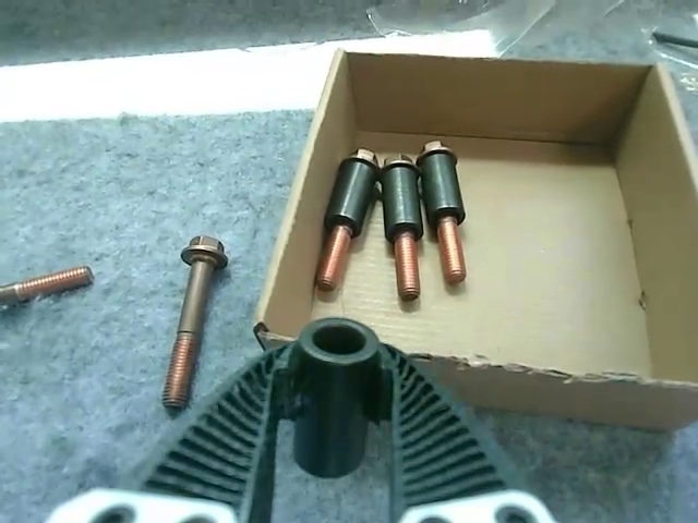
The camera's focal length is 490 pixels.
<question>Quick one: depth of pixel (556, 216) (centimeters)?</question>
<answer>roughly 24.0 centimeters</answer>
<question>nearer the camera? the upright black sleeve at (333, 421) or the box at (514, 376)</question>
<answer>the upright black sleeve</answer>
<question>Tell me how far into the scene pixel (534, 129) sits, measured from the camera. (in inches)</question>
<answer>roughly 10.4 inches</answer>
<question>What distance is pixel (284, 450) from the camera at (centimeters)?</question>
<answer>roughly 18.7 centimeters</answer>
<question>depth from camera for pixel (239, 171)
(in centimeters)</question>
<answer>roughly 27.0 centimeters</answer>
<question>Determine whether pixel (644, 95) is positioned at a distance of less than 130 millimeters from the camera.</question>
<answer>no</answer>
